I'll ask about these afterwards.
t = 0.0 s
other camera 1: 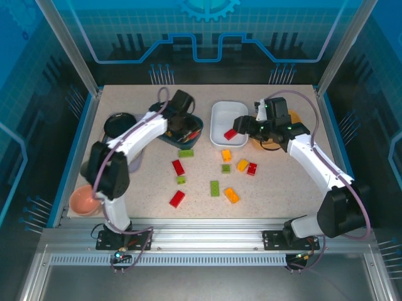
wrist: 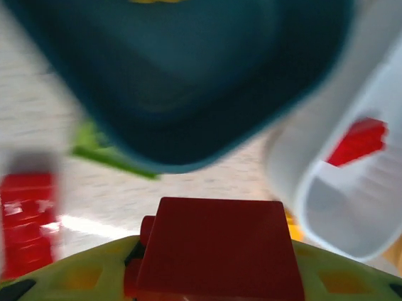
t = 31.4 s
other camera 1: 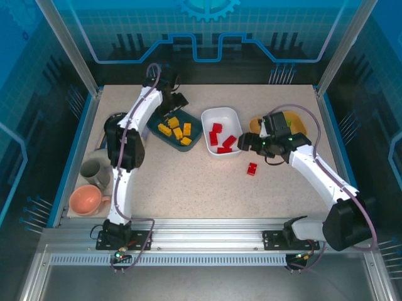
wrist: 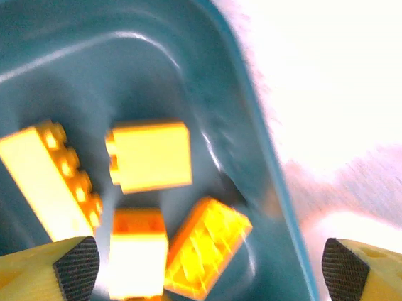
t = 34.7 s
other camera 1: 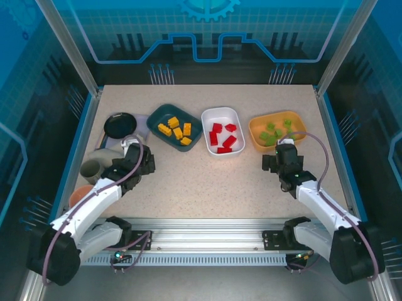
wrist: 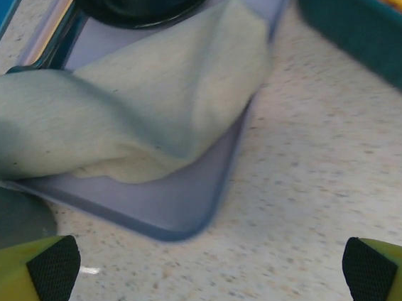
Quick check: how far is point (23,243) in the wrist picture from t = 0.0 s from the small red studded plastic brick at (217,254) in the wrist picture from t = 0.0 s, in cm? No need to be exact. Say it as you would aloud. Sixteen centimetres.
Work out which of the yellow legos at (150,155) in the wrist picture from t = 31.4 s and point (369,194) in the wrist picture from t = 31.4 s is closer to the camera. The yellow legos at (150,155) in the wrist picture from t = 31.4 s.
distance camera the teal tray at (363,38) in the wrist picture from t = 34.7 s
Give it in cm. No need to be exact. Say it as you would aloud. Nineteen centimetres.
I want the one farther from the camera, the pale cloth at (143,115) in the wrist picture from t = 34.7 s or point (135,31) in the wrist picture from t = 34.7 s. Point (135,31) in the wrist picture from t = 34.7 s.
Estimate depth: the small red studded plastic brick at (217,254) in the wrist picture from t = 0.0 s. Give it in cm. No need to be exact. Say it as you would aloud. Seven centimetres.
